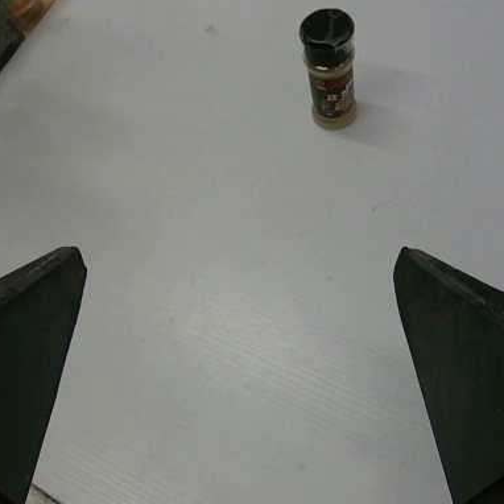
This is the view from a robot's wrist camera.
<question>How wide is the small black-capped spice jar at (326, 32) where the fingers would close on it?
A: 5.8 cm
B: 17.7 cm
C: 10.2 cm
D: 3.4 cm</question>
<answer>D</answer>
<question>please estimate depth for the small black-capped spice jar at (326, 32)
A: 96.1 cm
B: 37.8 cm
C: 60.3 cm</question>
<answer>B</answer>
